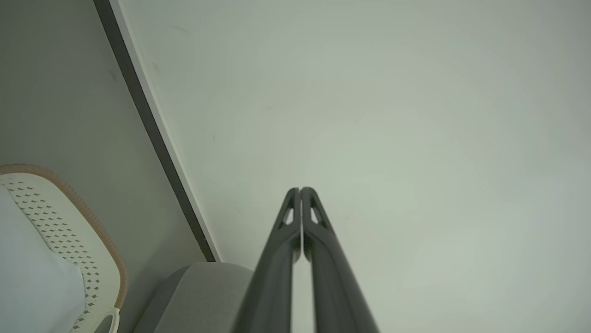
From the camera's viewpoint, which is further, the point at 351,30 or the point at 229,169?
the point at 229,169

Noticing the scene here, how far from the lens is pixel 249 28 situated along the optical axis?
0.52 metres

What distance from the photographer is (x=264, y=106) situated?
2.012 feet

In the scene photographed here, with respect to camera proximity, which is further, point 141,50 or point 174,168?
point 174,168

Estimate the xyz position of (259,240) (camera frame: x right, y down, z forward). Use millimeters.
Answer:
(-147, 259, 906)

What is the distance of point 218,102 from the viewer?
615 millimetres

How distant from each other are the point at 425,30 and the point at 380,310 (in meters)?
1.19

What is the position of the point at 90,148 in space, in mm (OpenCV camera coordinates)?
(-471, -64, 498)

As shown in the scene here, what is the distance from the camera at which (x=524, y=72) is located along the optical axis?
1.724 feet

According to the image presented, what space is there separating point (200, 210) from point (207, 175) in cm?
16.8

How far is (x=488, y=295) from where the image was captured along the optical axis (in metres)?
1.02

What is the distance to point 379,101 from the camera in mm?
591

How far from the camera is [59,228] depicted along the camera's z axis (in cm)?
34.6

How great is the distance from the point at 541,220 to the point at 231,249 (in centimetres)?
118.0

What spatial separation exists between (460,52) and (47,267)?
937 millimetres

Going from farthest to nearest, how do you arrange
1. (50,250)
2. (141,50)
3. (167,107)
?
(167,107) > (141,50) > (50,250)

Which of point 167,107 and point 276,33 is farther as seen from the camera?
point 167,107

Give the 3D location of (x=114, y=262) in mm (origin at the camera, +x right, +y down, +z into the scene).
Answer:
(-327, 155, 393)

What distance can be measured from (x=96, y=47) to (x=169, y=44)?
169 millimetres

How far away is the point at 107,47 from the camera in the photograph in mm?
541

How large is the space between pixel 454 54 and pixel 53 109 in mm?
880

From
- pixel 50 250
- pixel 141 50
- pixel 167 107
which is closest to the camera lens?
pixel 50 250

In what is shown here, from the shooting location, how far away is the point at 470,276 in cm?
95.1
